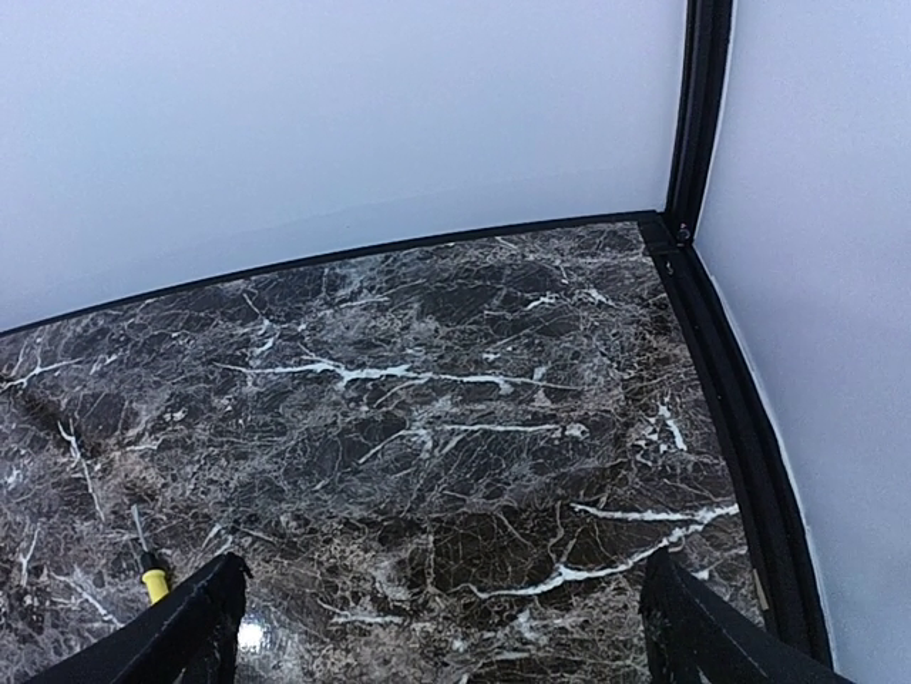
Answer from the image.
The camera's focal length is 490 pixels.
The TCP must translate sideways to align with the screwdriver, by 222 mm to the left.
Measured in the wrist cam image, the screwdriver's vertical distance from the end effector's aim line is 199 mm down.
